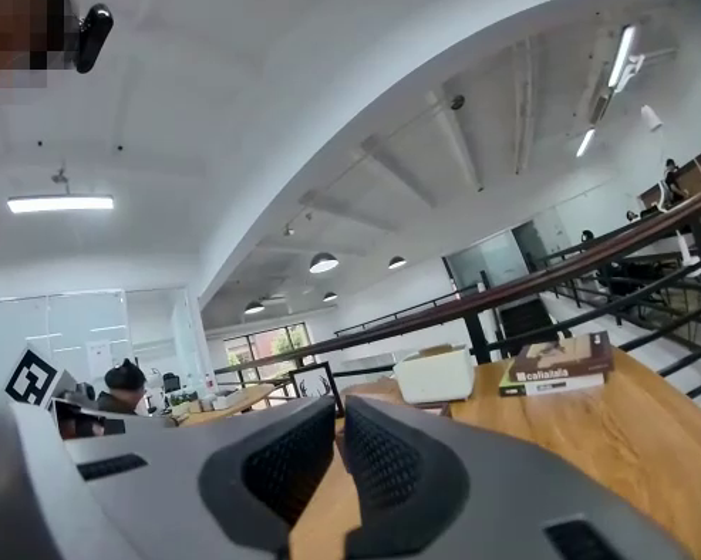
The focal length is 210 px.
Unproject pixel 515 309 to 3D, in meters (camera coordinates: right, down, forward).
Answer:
(4.342, 0.718, 4.887)

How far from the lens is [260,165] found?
1.776 metres

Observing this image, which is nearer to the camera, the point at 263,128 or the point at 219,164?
the point at 263,128

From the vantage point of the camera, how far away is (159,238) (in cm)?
277.1

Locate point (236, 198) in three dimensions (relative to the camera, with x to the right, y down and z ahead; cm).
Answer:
(-122.5, -90.4, 208.8)

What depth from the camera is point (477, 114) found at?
285.3cm

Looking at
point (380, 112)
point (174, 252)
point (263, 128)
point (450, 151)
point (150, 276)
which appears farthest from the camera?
point (450, 151)

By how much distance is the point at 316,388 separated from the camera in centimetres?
67.8

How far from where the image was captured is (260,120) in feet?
5.986

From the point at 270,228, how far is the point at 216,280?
1.346 metres

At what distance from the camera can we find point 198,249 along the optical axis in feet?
10.307

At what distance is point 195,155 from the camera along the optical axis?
7.399 ft

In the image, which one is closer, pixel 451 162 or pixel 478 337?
pixel 478 337

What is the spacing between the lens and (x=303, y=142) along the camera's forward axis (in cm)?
139.9

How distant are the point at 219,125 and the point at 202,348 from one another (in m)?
3.049

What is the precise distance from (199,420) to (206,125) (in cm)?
305.2

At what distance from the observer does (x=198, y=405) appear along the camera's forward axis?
1.170 m

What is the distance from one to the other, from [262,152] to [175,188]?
75.07 inches

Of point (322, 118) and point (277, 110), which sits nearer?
point (322, 118)

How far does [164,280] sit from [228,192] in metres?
1.768

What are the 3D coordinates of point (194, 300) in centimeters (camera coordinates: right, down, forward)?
(-241.4, 30.0, 283.7)

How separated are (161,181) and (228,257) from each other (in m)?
1.738

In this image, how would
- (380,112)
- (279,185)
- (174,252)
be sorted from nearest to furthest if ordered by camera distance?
1. (380,112)
2. (279,185)
3. (174,252)
